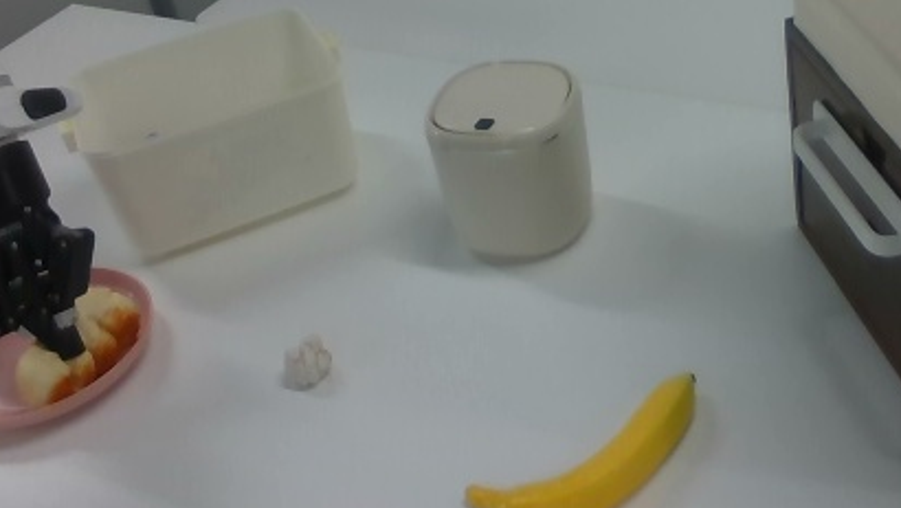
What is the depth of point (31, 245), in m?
1.07
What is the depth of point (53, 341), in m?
1.09
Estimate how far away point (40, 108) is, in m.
1.07
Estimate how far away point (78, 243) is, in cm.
106.0
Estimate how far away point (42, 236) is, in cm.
106.2
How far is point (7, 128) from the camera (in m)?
1.05
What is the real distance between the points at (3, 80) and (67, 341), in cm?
21.7
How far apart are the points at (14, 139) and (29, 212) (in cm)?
6.2
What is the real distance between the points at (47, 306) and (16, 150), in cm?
12.8
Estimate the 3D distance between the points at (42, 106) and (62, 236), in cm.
10.6
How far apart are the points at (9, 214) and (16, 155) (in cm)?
4.8
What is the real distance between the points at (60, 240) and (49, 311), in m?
0.06
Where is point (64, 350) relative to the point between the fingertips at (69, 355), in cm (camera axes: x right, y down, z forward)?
0.2, -0.6, -1.4
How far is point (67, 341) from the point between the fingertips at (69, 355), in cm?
1.7
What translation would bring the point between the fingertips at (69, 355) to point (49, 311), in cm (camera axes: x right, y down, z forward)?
-0.8, -3.8, -2.0
